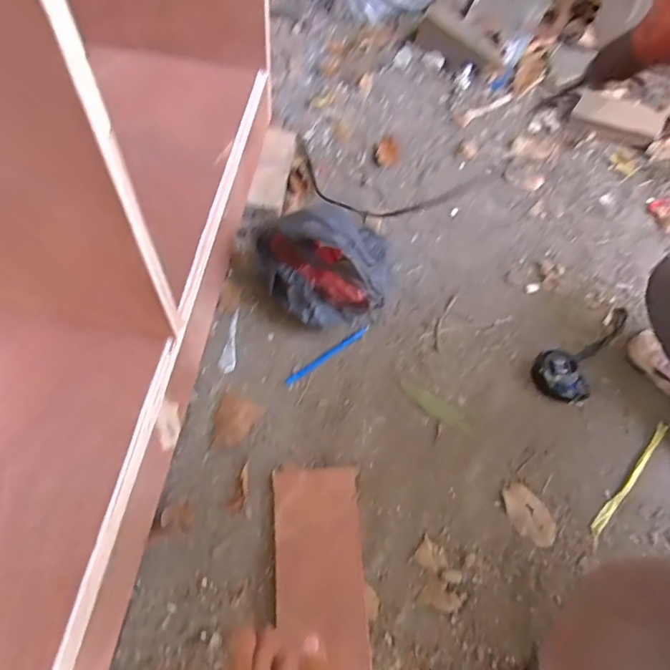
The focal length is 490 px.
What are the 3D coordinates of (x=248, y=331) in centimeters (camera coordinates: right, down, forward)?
(-12.4, -0.5, 70.1)

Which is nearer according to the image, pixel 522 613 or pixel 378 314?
pixel 522 613

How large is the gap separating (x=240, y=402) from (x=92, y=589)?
265 mm

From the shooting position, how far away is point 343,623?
51.1cm

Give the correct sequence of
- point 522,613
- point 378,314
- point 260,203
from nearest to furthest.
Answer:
point 522,613, point 378,314, point 260,203

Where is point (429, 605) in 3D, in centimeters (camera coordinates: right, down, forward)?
(10.2, 29.1, 52.7)

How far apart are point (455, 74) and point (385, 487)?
87.5 cm

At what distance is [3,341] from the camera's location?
1.735 feet

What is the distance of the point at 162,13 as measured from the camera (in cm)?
74.0

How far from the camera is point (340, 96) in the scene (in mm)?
986

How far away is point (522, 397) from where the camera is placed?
0.667 metres

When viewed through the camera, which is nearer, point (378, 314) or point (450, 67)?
point (378, 314)

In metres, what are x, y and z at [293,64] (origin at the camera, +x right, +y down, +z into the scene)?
(-0.088, -0.576, 1.045)

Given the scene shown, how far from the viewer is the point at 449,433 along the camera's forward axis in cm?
62.2

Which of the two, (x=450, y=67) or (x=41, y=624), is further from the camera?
(x=450, y=67)

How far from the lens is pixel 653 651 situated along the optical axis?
19.1 cm

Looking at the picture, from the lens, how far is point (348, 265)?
0.609 metres

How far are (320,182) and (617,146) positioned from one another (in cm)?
56.9

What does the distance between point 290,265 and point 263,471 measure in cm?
26.6

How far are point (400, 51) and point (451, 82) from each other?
0.136 meters

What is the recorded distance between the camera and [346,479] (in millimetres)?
577

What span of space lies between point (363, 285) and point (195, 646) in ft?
1.452

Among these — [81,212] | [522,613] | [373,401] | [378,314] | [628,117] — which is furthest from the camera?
[628,117]
